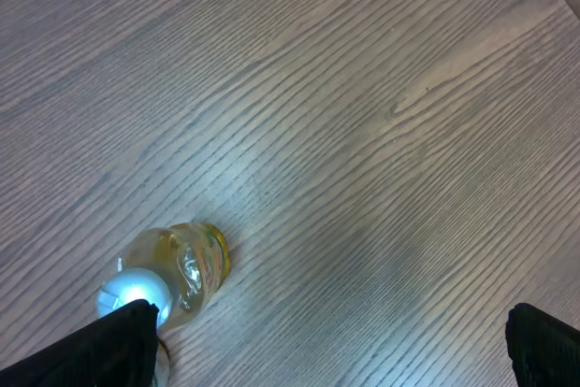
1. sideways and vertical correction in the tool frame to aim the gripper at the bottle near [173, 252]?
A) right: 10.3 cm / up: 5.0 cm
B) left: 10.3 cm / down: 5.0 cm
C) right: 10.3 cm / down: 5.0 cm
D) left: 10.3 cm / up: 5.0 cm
B
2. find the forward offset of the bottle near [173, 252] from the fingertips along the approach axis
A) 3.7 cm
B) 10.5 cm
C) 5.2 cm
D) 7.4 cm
B
